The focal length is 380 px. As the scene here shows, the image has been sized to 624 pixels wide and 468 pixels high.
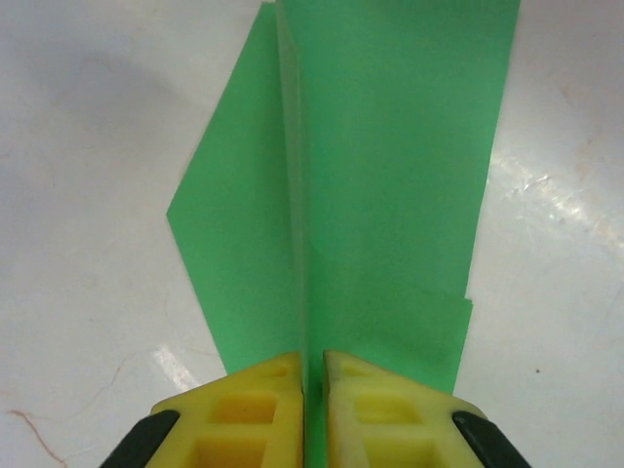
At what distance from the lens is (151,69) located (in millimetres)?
161

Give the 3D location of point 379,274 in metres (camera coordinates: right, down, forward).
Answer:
(0.020, 0.011, 0.108)

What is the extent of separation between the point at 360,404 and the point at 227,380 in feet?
0.085

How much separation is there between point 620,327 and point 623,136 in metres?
0.053

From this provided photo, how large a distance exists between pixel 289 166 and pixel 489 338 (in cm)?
7.9

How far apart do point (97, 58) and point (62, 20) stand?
0.133 feet

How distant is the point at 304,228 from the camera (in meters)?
0.117

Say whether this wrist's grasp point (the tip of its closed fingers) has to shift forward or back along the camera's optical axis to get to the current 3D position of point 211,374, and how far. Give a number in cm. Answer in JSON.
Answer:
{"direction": "forward", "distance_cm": 1.8}

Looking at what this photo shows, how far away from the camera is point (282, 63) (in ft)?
0.465

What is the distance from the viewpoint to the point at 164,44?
16.4cm

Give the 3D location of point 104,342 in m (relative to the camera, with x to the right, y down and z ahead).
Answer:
(-0.067, 0.035, 0.124)

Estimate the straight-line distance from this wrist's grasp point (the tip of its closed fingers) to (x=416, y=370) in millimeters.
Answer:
27

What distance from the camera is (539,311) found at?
0.096 m

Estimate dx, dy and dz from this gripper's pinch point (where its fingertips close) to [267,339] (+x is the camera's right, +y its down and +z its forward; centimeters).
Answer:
(-1.4, -0.3, 1.8)

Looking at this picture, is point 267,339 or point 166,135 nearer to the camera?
point 267,339

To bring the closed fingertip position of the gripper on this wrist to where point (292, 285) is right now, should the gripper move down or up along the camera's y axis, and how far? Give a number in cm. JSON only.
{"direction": "up", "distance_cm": 1.8}

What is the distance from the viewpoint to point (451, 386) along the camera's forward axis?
9.6 centimetres

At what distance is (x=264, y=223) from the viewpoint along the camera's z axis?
124mm

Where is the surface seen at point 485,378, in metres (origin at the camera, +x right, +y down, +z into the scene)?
(0.043, 0.036, 0.094)

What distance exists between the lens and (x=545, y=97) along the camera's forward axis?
4.49 inches

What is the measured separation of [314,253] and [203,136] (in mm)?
65

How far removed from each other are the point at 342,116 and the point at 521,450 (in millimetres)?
104

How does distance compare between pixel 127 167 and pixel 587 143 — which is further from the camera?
pixel 127 167

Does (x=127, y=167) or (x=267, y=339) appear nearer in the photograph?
(x=267, y=339)

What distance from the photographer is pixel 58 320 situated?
0.431 feet
